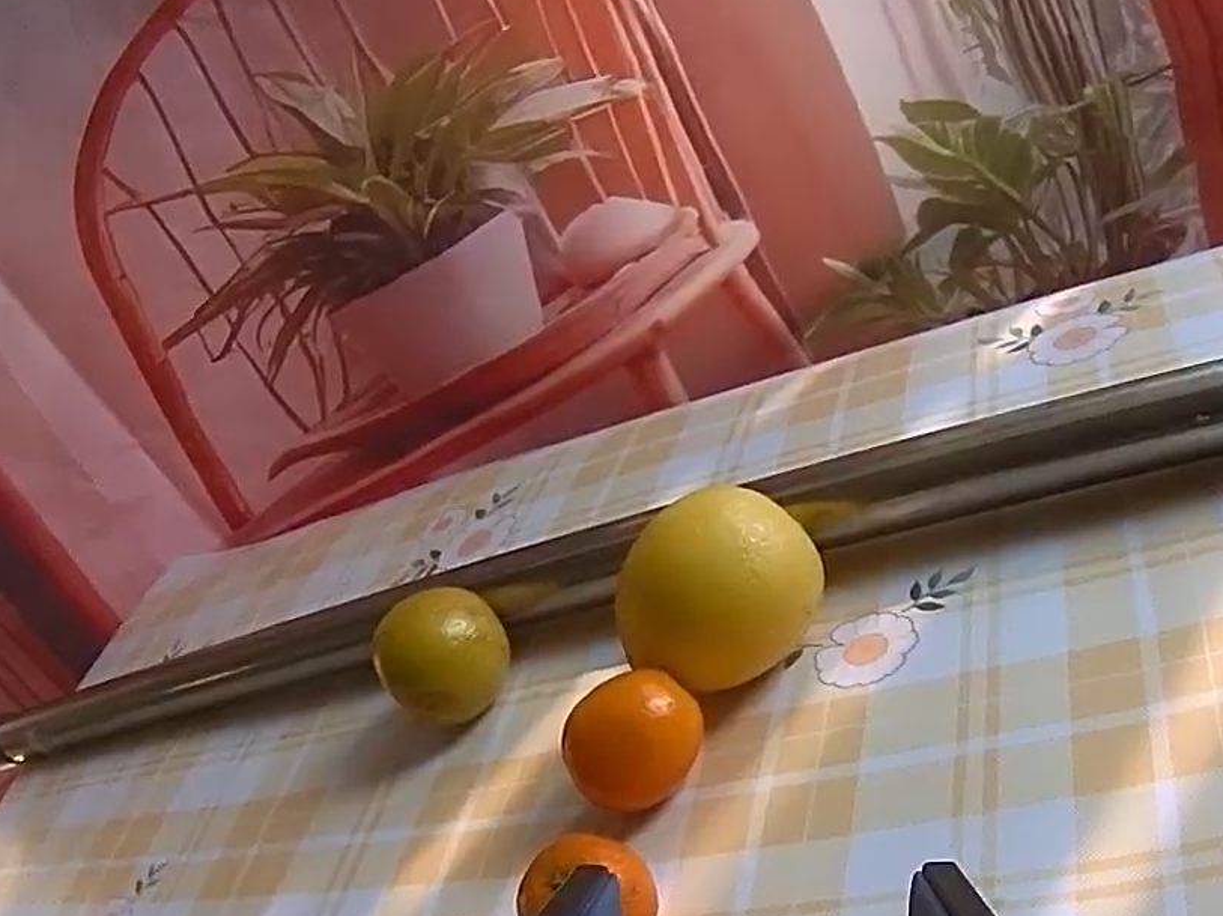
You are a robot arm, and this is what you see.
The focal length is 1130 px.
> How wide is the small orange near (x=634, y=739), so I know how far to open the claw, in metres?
~0.040 m
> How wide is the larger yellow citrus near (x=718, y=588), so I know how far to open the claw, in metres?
~0.054 m
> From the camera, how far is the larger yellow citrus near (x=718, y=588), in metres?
~0.303 m
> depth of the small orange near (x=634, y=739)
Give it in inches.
~11.5 in
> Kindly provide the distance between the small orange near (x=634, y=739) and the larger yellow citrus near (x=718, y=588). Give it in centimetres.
~4.6 cm
